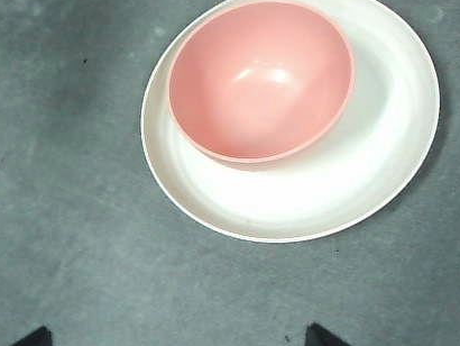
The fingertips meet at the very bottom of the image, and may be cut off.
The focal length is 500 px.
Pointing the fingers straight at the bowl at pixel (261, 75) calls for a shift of 66mm to the right and 34mm up.
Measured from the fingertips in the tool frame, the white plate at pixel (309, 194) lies 92mm to the right, 40mm down and 235mm forward.
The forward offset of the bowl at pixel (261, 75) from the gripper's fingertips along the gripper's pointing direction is 308mm.
